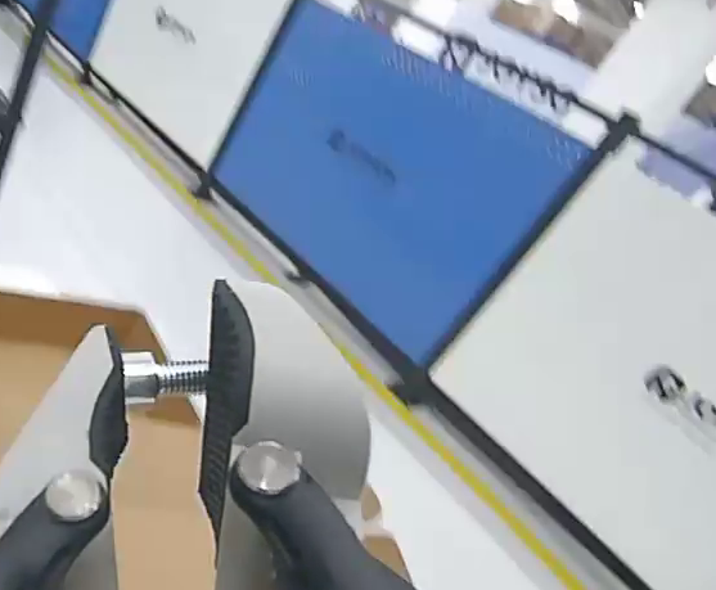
Question: How long would a straight line from point (32, 55) to the bolt at pixel (163, 375) be?
Answer: roughly 0.71 m

Question: Is the bolt at pixel (163, 375) more remote from the camera than point (32, 55)? Reply YES or NO.
Answer: NO

Question: Find which of point (594, 320) and point (117, 63) lies farther from the camera.
Answer: point (117, 63)

Question: Estimate how far from the lens point (192, 26) is.
Answer: roughly 2.52 m

Question: How far is point (193, 287) from me, looking through this camera?
Answer: roughly 2.03 m

